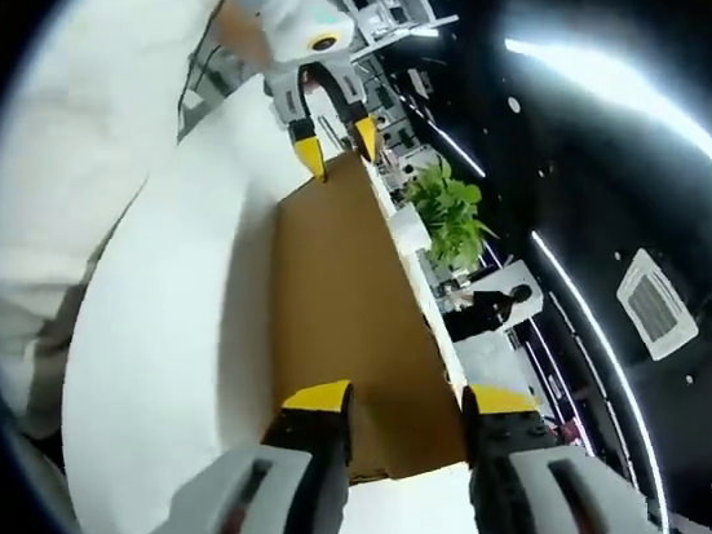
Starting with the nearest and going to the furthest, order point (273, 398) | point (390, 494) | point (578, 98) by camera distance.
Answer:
point (273, 398)
point (390, 494)
point (578, 98)

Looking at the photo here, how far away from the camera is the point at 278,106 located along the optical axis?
22.5cm

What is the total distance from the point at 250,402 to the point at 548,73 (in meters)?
3.02

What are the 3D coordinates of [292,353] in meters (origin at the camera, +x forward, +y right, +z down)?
(0.184, -0.046, 0.061)

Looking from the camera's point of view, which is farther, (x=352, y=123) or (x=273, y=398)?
(x=352, y=123)

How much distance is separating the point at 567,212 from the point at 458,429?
361.9 cm

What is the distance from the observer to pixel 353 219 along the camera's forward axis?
21.7 cm

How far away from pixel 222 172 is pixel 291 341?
0.579ft

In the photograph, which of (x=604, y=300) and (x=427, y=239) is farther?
(x=604, y=300)

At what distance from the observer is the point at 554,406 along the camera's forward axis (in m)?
4.13

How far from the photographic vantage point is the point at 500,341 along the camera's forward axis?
1127mm

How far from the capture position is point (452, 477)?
1.132ft

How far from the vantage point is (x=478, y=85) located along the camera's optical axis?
2.95 metres

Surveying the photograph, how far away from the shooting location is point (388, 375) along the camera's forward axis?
0.14 metres

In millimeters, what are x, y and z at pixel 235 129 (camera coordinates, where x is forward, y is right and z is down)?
(291, -160, -171)

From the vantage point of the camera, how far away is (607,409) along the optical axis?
278.6 cm

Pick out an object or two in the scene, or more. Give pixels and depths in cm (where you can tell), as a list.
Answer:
- white table [159, 339]
- green plant [449, 215]: 77.5 cm

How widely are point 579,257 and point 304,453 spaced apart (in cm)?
393.7
